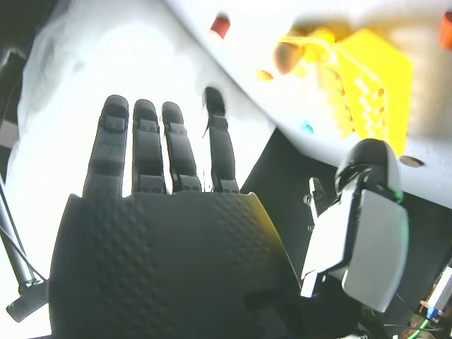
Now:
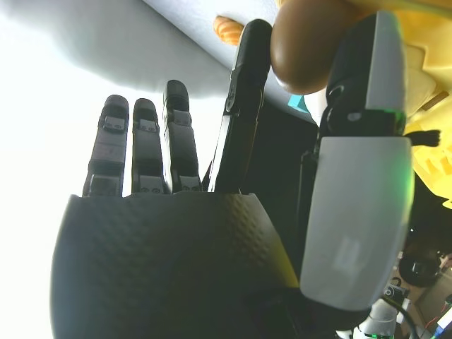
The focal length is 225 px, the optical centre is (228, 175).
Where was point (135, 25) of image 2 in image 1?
[214, 75]
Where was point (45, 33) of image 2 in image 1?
[175, 70]
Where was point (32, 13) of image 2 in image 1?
[173, 60]
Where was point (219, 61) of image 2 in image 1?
[256, 105]
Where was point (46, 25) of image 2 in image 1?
[176, 66]
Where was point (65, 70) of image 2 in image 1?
[177, 88]
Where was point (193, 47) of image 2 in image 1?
[241, 93]
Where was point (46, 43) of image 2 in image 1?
[174, 74]
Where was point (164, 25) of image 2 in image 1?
[228, 78]
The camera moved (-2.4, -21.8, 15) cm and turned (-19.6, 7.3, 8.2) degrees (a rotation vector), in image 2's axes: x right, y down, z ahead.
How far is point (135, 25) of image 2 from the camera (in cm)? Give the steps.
Match in image 1: (214, 75)
Lens distortion: too large to triangulate
Depth by eye ≈ 29.4 cm
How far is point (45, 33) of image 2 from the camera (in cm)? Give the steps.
Match in image 1: (175, 70)
Lens distortion: too large to triangulate
Depth by eye ≈ 23.0 cm
